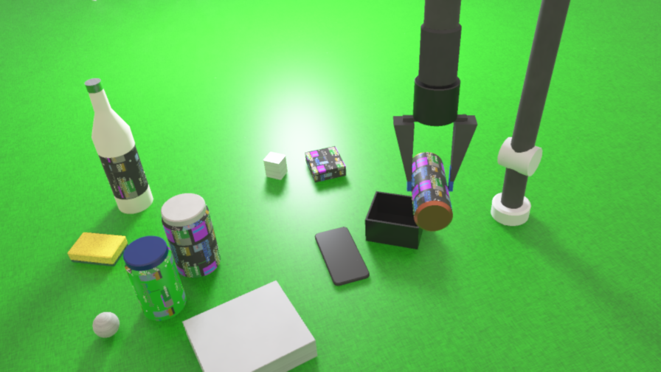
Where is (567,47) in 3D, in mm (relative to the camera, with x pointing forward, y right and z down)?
(1737, 727, -424)

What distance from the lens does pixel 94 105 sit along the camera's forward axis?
1.10 m

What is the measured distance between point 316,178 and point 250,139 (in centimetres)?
25.7

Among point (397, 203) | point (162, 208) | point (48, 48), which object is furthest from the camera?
point (48, 48)

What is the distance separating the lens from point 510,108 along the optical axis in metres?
1.48

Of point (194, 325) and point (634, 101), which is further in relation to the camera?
point (634, 101)

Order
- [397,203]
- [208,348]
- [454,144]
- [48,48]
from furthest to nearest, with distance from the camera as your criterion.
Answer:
[48,48]
[397,203]
[208,348]
[454,144]

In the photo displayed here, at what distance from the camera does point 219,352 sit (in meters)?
0.89

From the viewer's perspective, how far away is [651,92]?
1.50m

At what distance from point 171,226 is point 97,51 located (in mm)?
1196

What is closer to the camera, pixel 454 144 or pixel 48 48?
pixel 454 144

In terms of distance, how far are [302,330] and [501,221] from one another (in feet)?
1.55

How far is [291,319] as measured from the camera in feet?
3.06

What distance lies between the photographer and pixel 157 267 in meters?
0.93

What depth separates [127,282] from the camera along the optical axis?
1078 mm

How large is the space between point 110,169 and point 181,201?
23.8 centimetres

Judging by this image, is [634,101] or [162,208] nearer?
[162,208]

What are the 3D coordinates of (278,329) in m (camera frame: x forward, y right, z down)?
(0.916, -0.084, 0.232)

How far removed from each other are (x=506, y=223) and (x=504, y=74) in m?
0.66

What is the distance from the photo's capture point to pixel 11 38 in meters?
2.08

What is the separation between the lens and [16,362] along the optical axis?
3.116 ft

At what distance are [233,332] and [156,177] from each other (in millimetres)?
555

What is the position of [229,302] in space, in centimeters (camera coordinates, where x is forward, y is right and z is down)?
(96.6, -17.3, 19.9)
